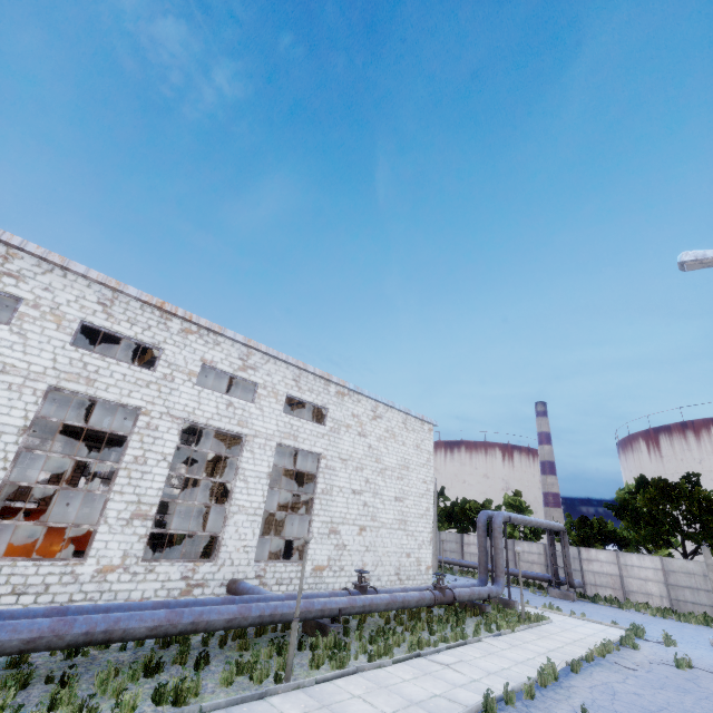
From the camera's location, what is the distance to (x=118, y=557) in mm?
12094

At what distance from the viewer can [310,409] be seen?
22.8m

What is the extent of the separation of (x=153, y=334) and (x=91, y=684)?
10767 millimetres

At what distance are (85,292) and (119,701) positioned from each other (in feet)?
40.3

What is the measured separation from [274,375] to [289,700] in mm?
12404

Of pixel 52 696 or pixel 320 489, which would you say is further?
pixel 320 489

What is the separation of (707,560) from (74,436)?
44.2 meters

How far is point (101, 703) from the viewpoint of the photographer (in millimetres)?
7254

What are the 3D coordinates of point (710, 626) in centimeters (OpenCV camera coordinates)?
(2254, 1722, 2272)

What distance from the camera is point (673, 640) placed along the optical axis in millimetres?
16969

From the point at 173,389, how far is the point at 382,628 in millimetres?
12425

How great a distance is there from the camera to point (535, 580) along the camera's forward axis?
33594 millimetres

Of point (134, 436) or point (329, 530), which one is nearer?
point (134, 436)

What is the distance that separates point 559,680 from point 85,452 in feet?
101

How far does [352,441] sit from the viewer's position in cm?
2089

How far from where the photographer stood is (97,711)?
6.87 metres

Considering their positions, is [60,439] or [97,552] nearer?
[97,552]

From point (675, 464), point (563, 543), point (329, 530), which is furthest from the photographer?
point (675, 464)

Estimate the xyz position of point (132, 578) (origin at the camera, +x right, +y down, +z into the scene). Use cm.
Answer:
(-769, 761, 1221)

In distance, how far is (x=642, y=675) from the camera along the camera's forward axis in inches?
490

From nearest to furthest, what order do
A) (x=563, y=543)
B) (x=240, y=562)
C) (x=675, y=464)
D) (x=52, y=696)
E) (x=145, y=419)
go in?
1. (x=52, y=696)
2. (x=145, y=419)
3. (x=240, y=562)
4. (x=563, y=543)
5. (x=675, y=464)

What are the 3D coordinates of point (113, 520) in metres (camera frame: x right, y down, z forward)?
(-8.34, 5.63, 12.21)

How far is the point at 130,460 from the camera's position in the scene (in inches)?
511
